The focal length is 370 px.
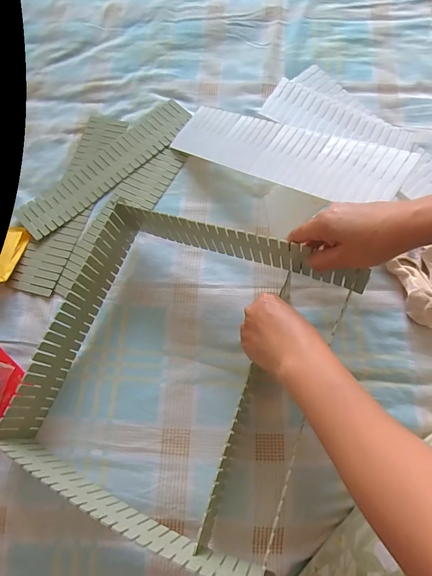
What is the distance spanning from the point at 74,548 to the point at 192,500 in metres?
0.141

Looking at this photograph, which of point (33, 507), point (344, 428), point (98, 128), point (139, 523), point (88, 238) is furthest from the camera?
point (98, 128)

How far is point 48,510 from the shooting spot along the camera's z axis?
16.18 inches

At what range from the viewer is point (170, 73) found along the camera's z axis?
2.104 ft

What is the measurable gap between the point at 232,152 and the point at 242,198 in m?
0.069

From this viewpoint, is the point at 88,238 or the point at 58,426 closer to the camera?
the point at 58,426

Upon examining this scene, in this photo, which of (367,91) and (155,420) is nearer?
(155,420)

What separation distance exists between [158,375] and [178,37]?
23.69 inches

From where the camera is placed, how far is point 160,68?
2.110 ft

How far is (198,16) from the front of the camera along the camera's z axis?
26.67 inches

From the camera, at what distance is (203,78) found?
0.638 m

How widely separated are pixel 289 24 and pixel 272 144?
13.00 inches

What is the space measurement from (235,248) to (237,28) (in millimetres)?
479

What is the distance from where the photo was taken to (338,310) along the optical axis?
481mm

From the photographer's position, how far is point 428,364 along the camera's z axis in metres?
0.458

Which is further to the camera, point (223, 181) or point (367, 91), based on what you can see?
point (367, 91)

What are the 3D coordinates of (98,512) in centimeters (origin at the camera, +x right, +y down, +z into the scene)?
(-11.1, 21.2, 34.5)

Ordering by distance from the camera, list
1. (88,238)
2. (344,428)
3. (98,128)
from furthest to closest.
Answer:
(98,128) → (88,238) → (344,428)

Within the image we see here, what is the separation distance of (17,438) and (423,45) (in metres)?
0.884

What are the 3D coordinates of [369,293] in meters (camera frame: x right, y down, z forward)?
(0.207, 0.007, 0.496)

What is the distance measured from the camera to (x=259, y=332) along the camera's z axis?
36.2 cm

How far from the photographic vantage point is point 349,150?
457 mm

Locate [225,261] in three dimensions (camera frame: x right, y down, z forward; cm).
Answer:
(1.4, -3.7, 51.2)
